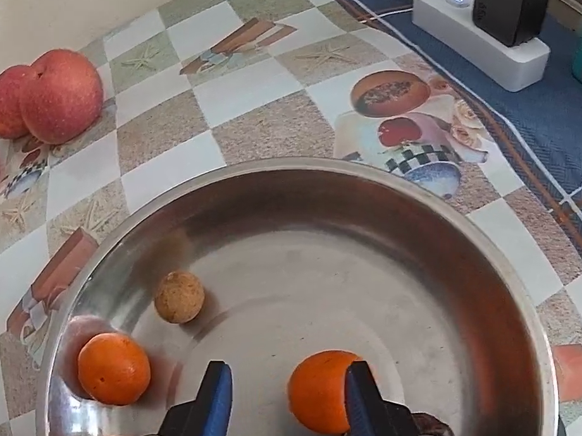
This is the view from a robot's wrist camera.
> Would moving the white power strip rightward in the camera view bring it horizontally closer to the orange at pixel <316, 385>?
no
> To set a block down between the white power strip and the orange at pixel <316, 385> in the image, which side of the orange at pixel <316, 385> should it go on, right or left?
right
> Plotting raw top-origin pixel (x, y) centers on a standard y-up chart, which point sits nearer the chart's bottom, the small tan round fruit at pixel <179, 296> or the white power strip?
the white power strip
